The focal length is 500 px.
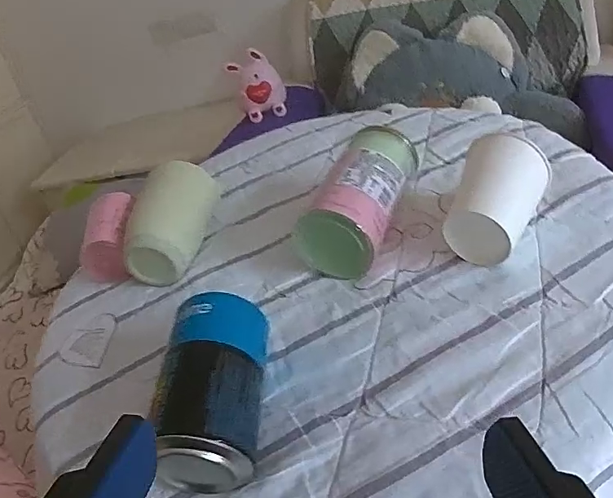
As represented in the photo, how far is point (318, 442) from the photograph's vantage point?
0.27 m

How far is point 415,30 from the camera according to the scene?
1034 millimetres

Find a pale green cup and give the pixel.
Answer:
(170,222)

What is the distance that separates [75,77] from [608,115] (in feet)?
6.08

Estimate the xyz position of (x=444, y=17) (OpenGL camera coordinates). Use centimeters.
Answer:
(31.3, 54.0, -104.7)

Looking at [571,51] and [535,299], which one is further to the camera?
[571,51]

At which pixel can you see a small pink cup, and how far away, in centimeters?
(105, 235), 45.3 centimeters

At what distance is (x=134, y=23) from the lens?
1.58 m

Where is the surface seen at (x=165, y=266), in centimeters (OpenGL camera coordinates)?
(-12.3, -1.4, -43.0)

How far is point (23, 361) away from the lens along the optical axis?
1.14 meters

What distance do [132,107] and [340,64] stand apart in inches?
38.94

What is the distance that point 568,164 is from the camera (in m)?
0.43

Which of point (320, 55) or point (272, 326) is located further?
point (320, 55)

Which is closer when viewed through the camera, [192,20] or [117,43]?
[192,20]

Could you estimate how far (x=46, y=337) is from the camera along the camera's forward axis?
43.5cm

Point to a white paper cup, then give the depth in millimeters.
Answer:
(495, 199), 330 millimeters

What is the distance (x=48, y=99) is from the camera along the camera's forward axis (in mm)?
1915

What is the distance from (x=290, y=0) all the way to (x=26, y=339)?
121.4 cm

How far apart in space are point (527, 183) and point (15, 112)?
222.4 centimetres

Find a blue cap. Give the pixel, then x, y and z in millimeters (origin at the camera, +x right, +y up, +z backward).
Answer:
[222, 324], at (-50, -45, -297)

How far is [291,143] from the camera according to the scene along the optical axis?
2.008ft

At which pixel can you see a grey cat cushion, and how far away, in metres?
(450, 68), 0.975 metres

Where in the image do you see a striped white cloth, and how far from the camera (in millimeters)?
[491, 387], 268 millimeters
